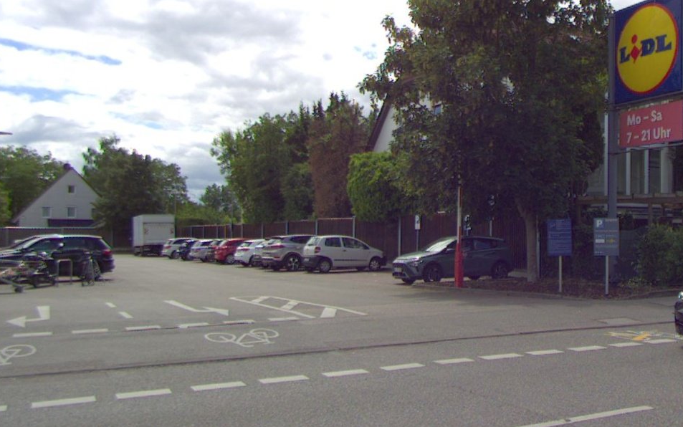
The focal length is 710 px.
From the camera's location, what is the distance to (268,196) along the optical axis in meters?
48.6

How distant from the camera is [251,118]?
4751 cm

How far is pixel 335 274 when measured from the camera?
26409 mm

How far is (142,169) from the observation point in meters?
79.0

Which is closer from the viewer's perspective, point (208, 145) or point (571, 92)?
point (571, 92)

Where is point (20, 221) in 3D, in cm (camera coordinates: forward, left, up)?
(8570, 3526, -85)

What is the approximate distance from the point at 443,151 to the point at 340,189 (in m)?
22.7

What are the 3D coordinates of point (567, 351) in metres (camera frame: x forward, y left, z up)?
(8.71, -2.88, -1.70)

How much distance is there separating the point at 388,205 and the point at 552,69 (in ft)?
47.1

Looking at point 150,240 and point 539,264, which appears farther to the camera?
point 150,240

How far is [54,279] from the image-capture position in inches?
976

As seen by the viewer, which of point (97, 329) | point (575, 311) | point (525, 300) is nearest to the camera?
point (97, 329)

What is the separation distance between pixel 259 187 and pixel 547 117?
2871 centimetres

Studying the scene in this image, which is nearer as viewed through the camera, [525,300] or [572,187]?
[525,300]

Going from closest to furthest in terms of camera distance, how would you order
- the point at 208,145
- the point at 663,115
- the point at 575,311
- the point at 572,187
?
1. the point at 575,311
2. the point at 663,115
3. the point at 572,187
4. the point at 208,145

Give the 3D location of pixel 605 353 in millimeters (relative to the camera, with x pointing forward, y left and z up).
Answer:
(8389, -3267, -1678)

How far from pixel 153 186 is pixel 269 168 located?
3585cm

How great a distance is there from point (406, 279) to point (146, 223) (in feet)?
148

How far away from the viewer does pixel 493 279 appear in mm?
19780

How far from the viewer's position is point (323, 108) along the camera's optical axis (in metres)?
40.7

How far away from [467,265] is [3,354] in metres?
15.4

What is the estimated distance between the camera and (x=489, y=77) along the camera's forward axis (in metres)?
16.7

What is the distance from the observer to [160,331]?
10.9 m
